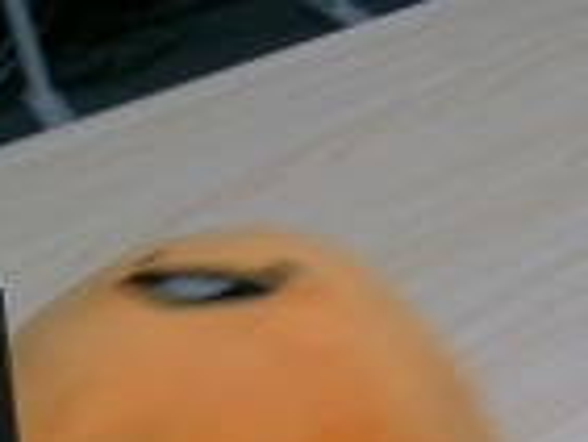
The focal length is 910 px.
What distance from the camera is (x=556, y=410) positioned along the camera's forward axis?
25.9 cm

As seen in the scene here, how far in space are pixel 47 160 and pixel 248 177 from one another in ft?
0.324

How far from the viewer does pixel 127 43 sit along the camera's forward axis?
235.5 centimetres

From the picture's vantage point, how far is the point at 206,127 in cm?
43.0

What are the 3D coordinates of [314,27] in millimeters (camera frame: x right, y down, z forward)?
(55, -479, 2277)

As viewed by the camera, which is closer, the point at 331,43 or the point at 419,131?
the point at 419,131

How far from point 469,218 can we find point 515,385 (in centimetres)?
9.0

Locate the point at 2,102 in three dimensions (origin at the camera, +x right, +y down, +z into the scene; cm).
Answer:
(-67.0, -27.2, 213.9)

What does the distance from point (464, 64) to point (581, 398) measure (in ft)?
0.751

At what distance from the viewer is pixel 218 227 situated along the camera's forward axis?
359 millimetres

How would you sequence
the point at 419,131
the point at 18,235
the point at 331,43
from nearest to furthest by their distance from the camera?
the point at 18,235
the point at 419,131
the point at 331,43

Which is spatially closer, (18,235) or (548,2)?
(18,235)

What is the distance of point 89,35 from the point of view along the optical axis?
242.2 cm

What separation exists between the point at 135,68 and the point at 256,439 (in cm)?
217.0

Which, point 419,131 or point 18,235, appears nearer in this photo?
point 18,235

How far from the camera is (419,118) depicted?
41.1cm

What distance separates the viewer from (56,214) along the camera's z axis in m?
0.382

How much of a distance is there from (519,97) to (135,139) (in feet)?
0.587

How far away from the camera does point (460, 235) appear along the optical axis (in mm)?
336

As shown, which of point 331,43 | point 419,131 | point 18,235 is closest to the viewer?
point 18,235

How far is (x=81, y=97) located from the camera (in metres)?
2.126

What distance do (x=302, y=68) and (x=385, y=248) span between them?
163 mm

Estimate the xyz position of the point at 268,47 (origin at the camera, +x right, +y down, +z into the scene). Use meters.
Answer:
(-0.057, -0.415, 2.214)
